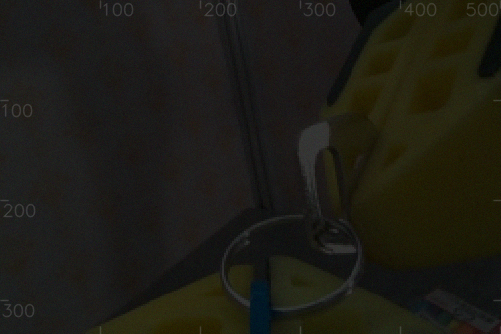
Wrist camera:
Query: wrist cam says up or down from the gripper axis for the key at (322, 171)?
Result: up
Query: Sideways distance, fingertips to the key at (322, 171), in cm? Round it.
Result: 1 to the right
